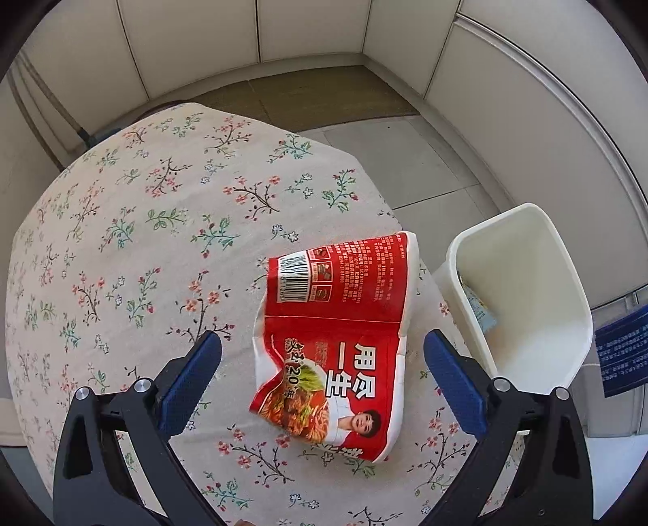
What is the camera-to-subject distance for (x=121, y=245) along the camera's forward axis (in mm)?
181

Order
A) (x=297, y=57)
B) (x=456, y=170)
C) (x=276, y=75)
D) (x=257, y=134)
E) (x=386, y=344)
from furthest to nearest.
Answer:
(x=276, y=75) → (x=297, y=57) → (x=456, y=170) → (x=257, y=134) → (x=386, y=344)

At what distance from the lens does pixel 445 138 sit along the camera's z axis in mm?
640

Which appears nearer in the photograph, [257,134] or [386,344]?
[386,344]

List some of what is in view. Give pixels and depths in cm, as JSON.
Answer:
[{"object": "floral tablecloth", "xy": [142, 243], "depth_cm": 18.5}, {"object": "flattened red noodle wrapper", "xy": [336, 344], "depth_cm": 14.0}]

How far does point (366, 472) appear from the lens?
0.134 m

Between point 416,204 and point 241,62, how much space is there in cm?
73.5

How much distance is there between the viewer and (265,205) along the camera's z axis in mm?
208

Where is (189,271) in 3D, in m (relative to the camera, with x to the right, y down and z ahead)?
(-0.108, 0.006, 0.180)

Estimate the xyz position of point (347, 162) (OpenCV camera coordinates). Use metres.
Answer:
(0.024, -0.103, 0.236)

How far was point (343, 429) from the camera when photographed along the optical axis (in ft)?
0.364

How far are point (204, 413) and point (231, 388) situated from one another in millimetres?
31

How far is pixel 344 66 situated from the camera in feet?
2.551

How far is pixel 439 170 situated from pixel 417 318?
1.853ft

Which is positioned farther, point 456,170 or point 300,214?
point 456,170

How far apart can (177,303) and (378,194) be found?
199mm

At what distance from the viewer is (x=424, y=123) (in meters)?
0.672

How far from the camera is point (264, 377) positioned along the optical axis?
11.5cm
